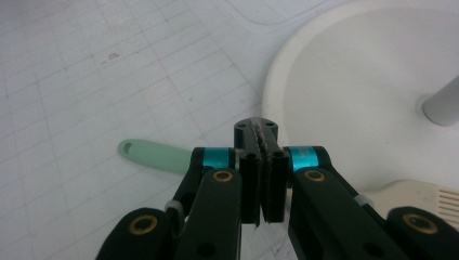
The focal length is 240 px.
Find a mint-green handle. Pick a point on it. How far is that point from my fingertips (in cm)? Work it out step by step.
Where the fingertips would meet: at (248, 143), depth ~ 11.2 cm
Mint-green handle: at (157, 155), depth ~ 14.4 cm
Forward = object depth - fingertip depth = 14.4 - 11.2 = 3.2 cm
Right of the fingertips ~ -5.3 cm
Down from the fingertips ~ 0.9 cm
Total distance = sqrt(forward**2 + right**2 + down**2) = sqrt(3.2**2 + (-5.3)**2 + 0.9**2) = 6.3 cm
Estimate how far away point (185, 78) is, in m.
0.179
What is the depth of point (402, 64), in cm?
15.3
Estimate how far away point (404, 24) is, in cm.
16.7
